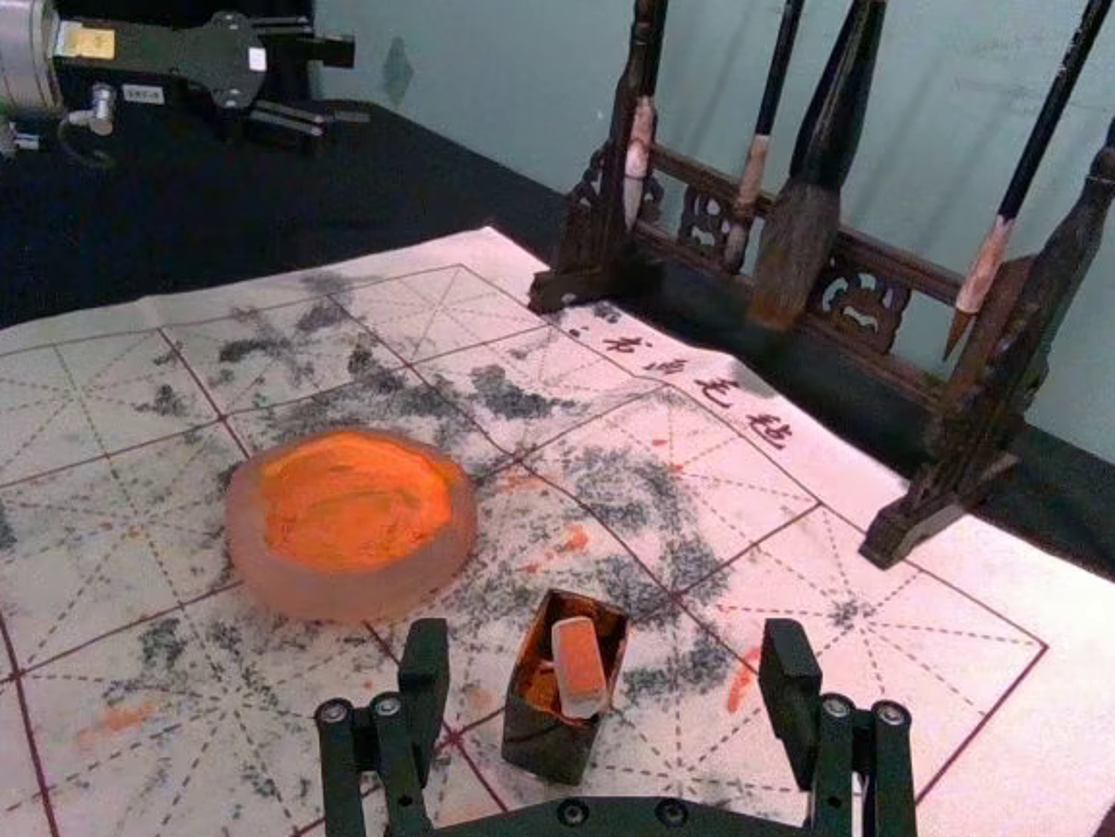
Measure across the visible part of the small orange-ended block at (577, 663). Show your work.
Real size ≈ 2.7 cm
Endpoints: (570, 619), (587, 717)
Size in pixels = √((587 - 570)² + (717 - 619)²) = 99 px
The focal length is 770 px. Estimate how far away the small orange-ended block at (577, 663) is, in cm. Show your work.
Distance = focal length · real size / size in pixels = 770 · 2.7 / 99 = 21.0 cm
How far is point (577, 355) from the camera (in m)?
0.436
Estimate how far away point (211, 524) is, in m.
0.299
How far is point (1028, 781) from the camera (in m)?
0.236
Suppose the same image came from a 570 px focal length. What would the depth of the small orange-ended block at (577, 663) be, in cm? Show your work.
Distance = focal length · real size / size in pixels = 570 · 2.7 / 99 = 15.5 cm
